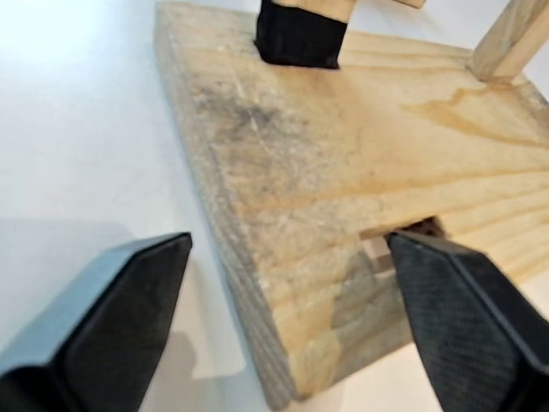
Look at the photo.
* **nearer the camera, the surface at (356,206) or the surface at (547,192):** surface at (356,206)
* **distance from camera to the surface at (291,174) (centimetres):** 10
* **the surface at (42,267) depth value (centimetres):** 9
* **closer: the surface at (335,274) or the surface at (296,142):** surface at (335,274)
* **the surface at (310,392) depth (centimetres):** 7
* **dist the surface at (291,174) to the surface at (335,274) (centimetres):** 4
